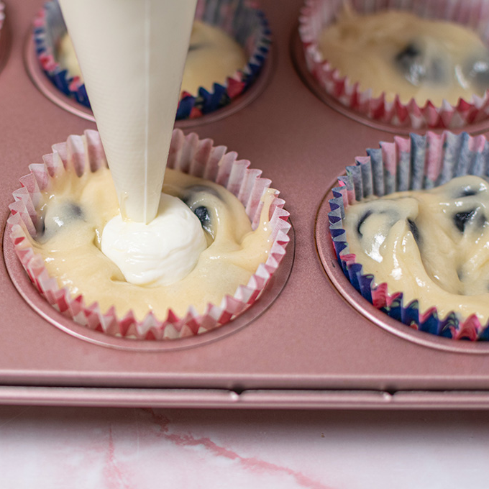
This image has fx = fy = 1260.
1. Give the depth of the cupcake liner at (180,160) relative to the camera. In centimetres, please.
Around 33.0 cm.
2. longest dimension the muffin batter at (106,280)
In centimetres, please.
Around 6.0 cm.
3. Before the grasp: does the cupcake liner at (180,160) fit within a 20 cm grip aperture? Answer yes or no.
Yes.
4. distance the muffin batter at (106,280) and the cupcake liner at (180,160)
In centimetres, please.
Around 4.5 cm.
